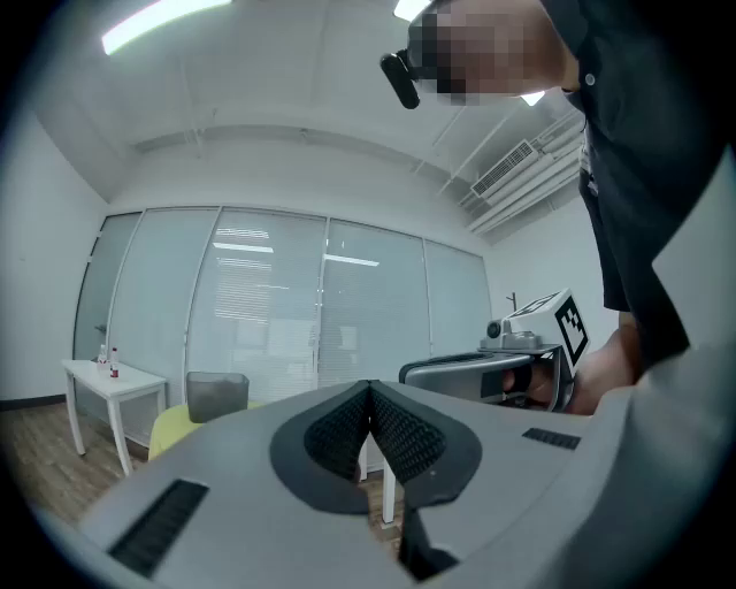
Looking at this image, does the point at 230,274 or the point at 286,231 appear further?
the point at 286,231

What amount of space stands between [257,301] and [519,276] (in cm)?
296.6

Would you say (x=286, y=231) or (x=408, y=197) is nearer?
(x=286, y=231)

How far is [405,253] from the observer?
1.765m

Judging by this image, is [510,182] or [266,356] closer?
[266,356]

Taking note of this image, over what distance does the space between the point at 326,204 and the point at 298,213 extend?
0.989 ft

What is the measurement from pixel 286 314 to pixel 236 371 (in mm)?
594

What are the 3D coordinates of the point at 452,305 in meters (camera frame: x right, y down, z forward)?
(0.913, 0.098, 1.802)

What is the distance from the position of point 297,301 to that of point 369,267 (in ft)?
2.337

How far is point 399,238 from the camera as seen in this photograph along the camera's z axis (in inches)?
70.68

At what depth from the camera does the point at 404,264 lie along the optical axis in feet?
5.672

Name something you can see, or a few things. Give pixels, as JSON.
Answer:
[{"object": "basket", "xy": [216, 394]}]

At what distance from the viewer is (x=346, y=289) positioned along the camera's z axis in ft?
4.848

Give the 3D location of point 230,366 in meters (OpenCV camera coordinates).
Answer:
(-1.052, 0.530, 1.057)

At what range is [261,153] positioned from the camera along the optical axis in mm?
1526

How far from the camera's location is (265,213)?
141.5 cm

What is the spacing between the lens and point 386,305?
5.108 ft

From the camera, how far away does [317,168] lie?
169.6cm
